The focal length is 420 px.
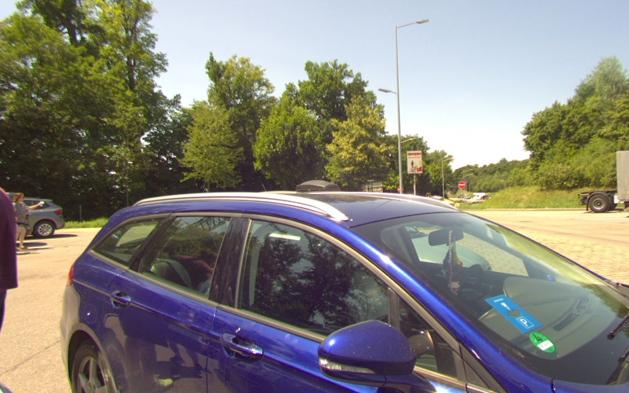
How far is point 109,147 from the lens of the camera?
2697 cm

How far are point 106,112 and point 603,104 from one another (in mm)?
46118

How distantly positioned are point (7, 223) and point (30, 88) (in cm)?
2946

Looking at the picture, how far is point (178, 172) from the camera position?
134 feet

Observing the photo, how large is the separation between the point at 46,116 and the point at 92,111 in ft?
8.54

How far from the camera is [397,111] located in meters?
26.8

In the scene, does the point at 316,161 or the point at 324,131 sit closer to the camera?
the point at 316,161

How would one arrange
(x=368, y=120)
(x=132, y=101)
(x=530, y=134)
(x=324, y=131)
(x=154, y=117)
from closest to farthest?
1. (x=368, y=120)
2. (x=132, y=101)
3. (x=154, y=117)
4. (x=530, y=134)
5. (x=324, y=131)

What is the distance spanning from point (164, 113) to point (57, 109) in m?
12.5

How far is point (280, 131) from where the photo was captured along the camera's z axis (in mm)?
35731

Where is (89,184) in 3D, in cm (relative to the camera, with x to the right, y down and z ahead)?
(-1548, -84, 2969)

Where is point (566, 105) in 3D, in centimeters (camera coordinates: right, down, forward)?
(2974, -1046, 4770)

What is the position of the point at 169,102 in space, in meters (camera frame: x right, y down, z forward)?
(-14.97, -9.54, 44.13)

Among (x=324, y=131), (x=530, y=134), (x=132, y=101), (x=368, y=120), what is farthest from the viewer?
(x=324, y=131)

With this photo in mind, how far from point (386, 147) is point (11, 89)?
23.1 metres

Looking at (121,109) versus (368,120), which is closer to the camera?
(368,120)

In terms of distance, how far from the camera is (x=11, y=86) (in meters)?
27.2

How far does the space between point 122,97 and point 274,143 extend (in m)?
11.9

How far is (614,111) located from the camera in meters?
41.8

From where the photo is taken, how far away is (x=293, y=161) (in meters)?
35.2

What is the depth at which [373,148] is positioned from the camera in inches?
920

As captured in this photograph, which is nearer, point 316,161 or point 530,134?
point 316,161

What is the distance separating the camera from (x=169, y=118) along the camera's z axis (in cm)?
3989
